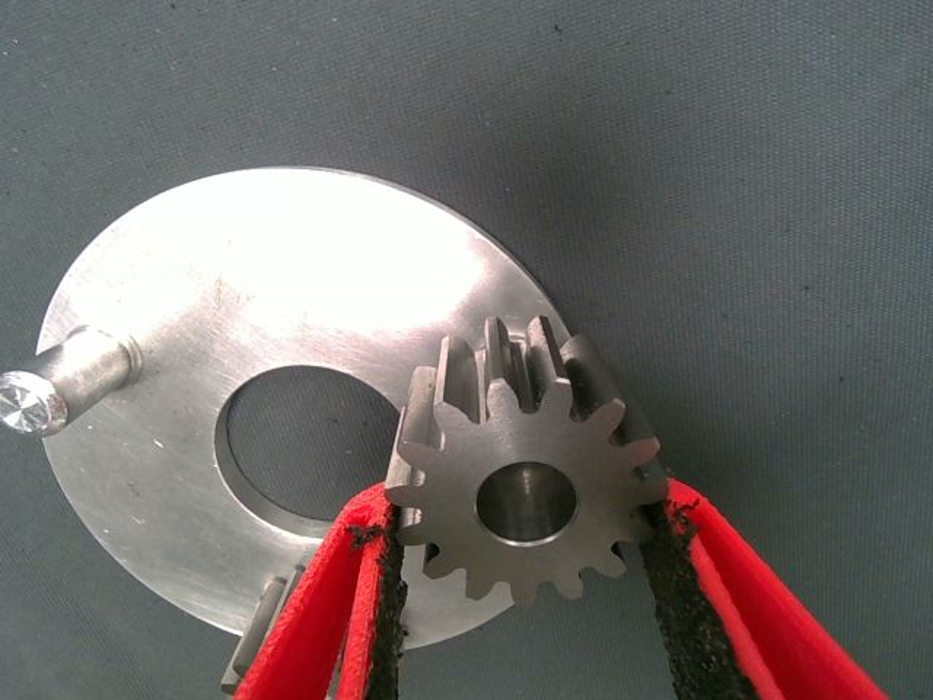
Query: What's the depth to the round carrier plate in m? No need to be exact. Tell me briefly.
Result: Looking through the camera, the round carrier plate is about 0.12 metres away.
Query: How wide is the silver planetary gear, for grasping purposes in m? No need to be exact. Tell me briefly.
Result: For the silver planetary gear, the width is 0.04 metres.
